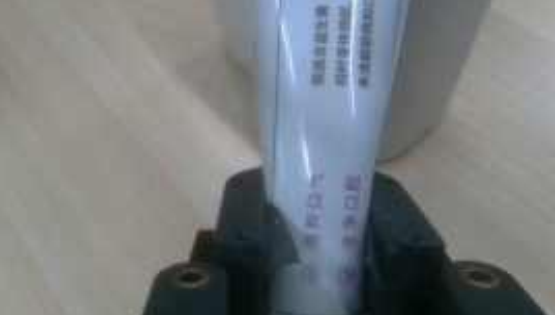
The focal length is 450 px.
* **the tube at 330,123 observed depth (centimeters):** 8.4
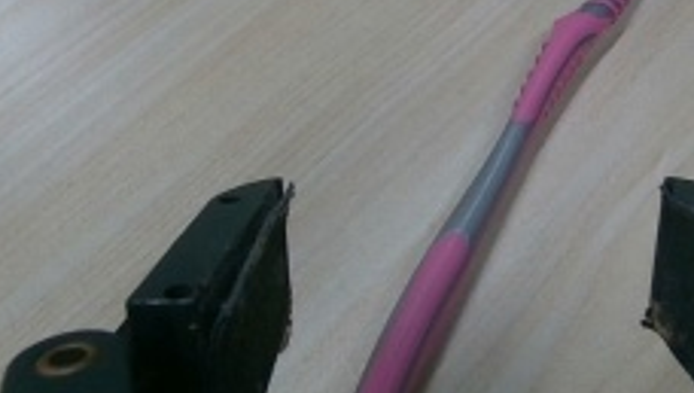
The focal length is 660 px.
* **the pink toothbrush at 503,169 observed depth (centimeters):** 14.6
